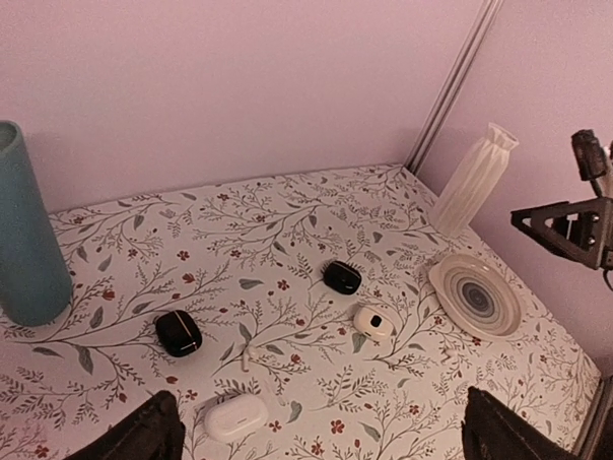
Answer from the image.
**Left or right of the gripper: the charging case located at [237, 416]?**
left

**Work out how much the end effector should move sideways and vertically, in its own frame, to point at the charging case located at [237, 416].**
8.1 cm left; 19.4 cm down

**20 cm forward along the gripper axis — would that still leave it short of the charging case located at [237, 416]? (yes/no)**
no

